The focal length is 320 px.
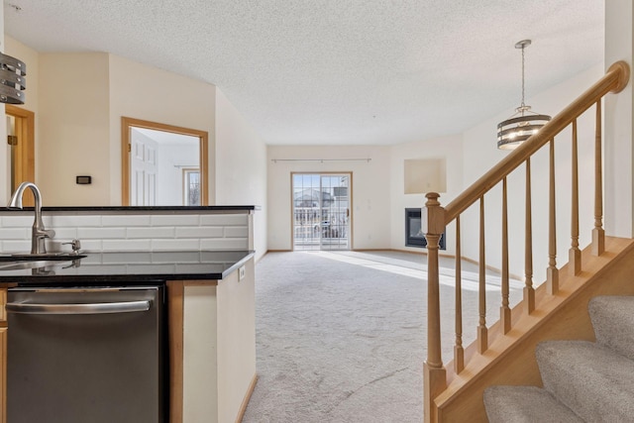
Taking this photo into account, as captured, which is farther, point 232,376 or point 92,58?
point 92,58

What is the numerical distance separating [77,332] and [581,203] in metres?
4.76

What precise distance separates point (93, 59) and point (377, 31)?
3.04 meters

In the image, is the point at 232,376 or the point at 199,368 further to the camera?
the point at 232,376

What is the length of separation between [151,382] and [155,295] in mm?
320

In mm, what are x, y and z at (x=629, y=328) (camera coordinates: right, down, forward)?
(1178, 441, 1218)

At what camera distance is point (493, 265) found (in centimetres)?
573

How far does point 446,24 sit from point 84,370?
3.44 metres

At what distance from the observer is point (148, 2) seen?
2.59m

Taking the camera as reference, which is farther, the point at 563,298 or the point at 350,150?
the point at 350,150

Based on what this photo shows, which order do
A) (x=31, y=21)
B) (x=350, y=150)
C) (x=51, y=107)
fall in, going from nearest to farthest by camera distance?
(x=31, y=21), (x=51, y=107), (x=350, y=150)

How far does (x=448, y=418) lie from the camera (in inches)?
53.1

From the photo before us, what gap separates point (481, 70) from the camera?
3.86 metres

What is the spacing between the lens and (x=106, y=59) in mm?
3523

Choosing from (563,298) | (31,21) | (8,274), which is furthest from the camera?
(31,21)

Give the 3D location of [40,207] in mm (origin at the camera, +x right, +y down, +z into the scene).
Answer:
(-1450, -21, 1691)

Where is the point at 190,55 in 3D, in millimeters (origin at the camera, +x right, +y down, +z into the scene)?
(-1376, -1695, 3520)

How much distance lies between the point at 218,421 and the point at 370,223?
295 inches

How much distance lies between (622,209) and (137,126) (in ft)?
14.1

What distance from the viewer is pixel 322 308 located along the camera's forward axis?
3.60m

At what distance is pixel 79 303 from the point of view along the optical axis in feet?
3.74

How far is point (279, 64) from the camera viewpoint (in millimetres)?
3711

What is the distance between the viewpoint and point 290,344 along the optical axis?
266 cm
